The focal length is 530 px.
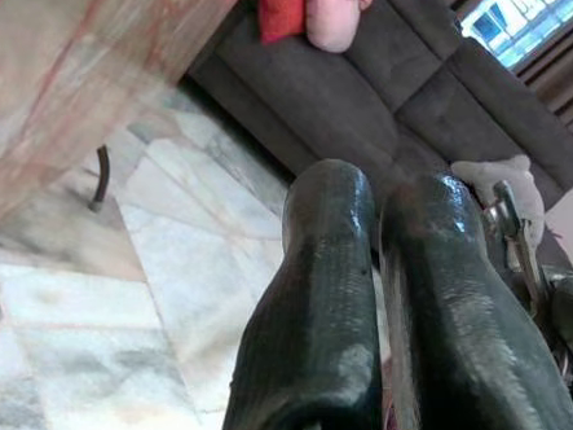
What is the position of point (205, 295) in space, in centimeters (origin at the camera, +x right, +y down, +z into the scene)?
(-18.3, 18.2, 122.9)

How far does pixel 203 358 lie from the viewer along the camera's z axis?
1.12 meters

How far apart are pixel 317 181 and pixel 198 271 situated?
1190 mm

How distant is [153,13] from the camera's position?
0.62 metres

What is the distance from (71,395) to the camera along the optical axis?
0.89 meters

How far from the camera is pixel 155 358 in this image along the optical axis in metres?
1.04

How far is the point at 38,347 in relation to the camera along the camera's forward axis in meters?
0.90

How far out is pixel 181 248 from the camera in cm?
126.7

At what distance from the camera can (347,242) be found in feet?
0.25

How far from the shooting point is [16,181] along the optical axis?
0.66 meters

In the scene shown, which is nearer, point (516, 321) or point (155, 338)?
point (516, 321)

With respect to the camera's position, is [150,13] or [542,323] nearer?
[542,323]

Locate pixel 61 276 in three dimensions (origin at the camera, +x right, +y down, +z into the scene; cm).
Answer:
(-40.8, 11.1, 100.4)

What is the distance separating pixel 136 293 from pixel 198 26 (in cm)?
53.8

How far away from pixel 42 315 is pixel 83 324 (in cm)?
7.2

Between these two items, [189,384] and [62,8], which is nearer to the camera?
[62,8]

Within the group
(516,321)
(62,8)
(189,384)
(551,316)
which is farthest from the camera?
(189,384)

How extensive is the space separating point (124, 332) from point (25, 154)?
0.51 m

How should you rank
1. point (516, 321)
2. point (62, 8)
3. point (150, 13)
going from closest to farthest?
point (516, 321), point (62, 8), point (150, 13)

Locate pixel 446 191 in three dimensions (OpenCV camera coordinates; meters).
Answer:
(0.028, -0.004, 0.089)

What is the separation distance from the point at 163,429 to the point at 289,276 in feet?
3.24

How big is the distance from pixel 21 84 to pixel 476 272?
1.528 ft

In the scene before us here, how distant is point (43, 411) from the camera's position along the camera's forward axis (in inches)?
33.54
